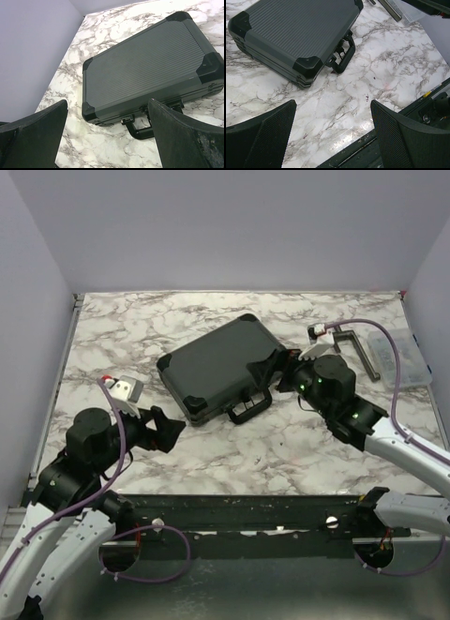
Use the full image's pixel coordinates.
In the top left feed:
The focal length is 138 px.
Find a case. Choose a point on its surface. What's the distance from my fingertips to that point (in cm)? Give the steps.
Where the fingertips would meet: pixel (107, 103), depth: about 14.9 cm
Case: pixel (143, 70), depth: about 31.6 cm
Ahead = object depth - fingertip depth = 31.6 - 14.9 = 16.7 cm
Right of the fingertips: about 7.6 cm
Down from the fingertips: about -5.4 cm
Distance = sqrt(ahead^2 + right^2 + down^2) = sqrt(16.7^2 + 7.6^2 + (-5.4)^2) = 19.1 cm
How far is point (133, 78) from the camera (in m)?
0.32
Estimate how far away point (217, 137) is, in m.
0.05
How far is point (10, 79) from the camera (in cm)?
59.6
